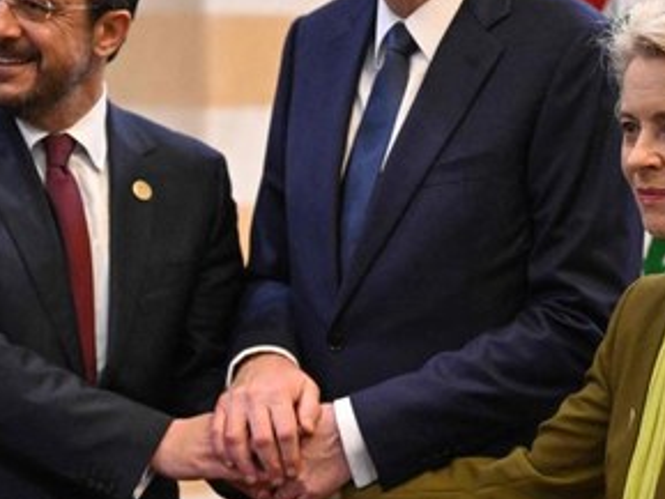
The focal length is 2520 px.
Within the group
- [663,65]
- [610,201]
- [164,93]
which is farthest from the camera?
[164,93]

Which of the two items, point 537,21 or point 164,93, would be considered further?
point 164,93

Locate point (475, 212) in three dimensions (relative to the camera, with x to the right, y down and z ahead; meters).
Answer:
(0.20, -0.05, 3.63)

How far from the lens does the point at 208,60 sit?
7851 millimetres

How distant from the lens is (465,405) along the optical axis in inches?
140

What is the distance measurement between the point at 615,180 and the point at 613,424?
542 mm

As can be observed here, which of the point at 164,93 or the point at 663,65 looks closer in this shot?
the point at 663,65

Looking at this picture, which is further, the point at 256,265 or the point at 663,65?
the point at 256,265

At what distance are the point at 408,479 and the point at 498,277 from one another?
33cm

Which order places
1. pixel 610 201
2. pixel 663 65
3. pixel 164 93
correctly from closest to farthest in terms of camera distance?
1. pixel 663 65
2. pixel 610 201
3. pixel 164 93

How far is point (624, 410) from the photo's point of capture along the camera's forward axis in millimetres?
3160

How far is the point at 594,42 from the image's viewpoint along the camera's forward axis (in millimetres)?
3676

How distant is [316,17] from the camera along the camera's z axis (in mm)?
3937

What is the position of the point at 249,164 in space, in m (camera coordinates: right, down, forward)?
(-0.26, -0.27, 7.99)

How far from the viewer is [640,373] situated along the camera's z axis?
10.3 ft

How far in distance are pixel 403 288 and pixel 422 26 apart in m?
0.40

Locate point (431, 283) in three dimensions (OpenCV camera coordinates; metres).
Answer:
(0.14, 0.05, 3.64)

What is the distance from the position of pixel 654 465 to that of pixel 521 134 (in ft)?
2.35

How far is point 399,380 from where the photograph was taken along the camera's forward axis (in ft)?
11.7

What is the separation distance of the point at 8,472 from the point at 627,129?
3.30 ft

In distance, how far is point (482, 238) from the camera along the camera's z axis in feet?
11.9

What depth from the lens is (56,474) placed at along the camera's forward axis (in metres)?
3.50

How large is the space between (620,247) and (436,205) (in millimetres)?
272
